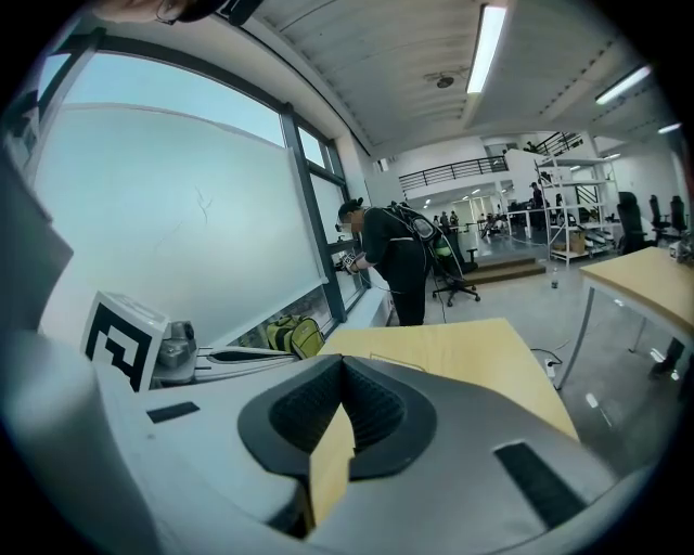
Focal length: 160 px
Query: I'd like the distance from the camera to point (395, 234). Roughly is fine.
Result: It's roughly 1.1 meters from the lens.
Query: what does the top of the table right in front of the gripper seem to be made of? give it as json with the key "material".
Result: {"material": "wood"}
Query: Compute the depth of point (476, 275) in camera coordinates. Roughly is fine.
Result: Roughly 2.2 meters from the viewpoint.
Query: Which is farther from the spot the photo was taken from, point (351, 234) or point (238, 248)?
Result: Point (351, 234) is farther.
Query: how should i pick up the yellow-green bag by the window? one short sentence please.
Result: grip a fold of its fabric firmly and lift it slowly in case it's heavy.
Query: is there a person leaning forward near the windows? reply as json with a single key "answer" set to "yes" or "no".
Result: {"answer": "yes"}
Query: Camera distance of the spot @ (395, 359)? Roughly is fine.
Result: About 0.4 meters.
